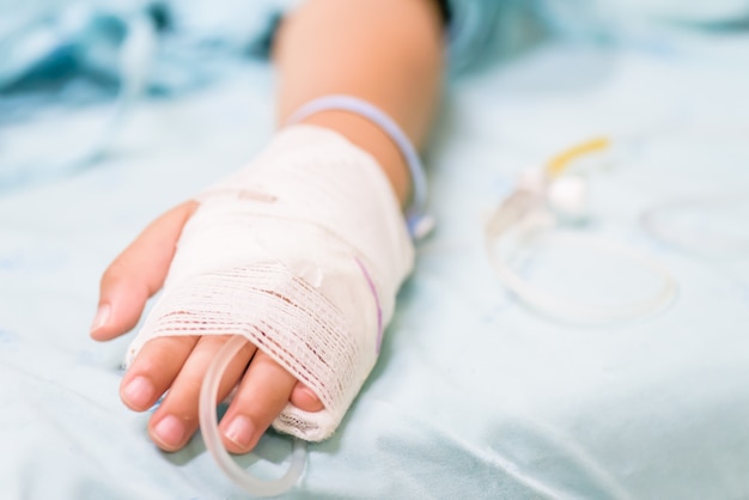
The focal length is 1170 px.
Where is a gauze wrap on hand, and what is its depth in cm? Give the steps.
Location: (293, 267)
Edge pixels: (274, 425), (317, 128)
Apparent size = sqrt((317 - 274)^2 + (425 - 128)^2) = 300 px
Physical size ≈ 8.5 cm
Depth = focal length * physical size / apparent size = 1170 * 8.5 / 300 = 33.1 cm
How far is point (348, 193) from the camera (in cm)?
36.5
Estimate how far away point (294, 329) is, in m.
0.313
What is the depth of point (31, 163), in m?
0.449
